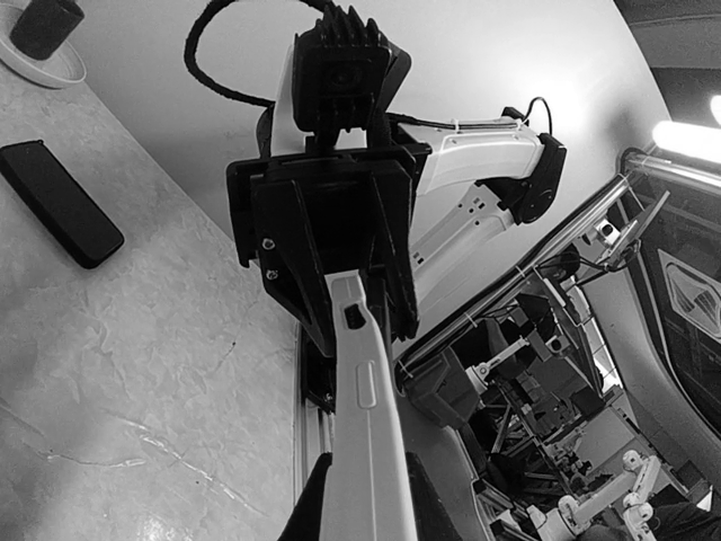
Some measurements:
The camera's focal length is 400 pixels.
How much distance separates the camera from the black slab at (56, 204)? ~11.0 in
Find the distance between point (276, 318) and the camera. ~22.4 in
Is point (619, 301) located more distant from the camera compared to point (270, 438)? Yes
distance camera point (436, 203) ~28.9 in
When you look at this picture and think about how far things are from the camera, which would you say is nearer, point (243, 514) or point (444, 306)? Point (243, 514)
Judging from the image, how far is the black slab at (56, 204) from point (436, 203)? ~24.3 in
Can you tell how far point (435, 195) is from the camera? ~28.6 in
